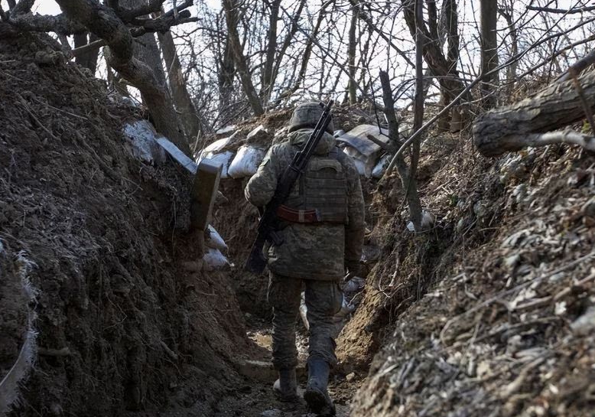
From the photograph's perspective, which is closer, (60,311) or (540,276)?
(540,276)

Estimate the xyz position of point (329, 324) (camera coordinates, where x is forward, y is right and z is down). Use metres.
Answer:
(5.52, 0.25, 0.92)

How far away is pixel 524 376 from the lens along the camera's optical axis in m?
2.30

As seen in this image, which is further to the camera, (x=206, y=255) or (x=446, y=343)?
(x=206, y=255)

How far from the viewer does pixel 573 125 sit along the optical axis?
377 cm

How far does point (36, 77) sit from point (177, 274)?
1885 mm

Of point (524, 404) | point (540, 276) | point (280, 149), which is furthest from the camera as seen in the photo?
point (280, 149)

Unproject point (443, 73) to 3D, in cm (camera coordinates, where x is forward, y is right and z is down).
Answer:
(678, 141, -130)

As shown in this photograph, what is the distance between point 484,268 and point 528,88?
2627 mm

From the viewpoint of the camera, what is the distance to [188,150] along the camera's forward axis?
6401mm

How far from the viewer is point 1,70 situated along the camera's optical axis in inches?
196

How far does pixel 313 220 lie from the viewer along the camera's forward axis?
5.41 m

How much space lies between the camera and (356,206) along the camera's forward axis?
18.4ft

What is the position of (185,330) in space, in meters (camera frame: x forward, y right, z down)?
(5.37, -0.87, 0.95)

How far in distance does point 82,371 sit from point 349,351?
315 centimetres

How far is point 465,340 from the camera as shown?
9.08 feet

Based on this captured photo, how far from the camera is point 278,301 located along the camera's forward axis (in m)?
5.62

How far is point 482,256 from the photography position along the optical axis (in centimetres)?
346

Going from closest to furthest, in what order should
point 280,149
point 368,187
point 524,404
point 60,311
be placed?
1. point 524,404
2. point 60,311
3. point 280,149
4. point 368,187

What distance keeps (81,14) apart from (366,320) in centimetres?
357

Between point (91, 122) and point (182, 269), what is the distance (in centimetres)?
139

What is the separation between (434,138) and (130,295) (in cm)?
428

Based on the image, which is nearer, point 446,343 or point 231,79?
point 446,343
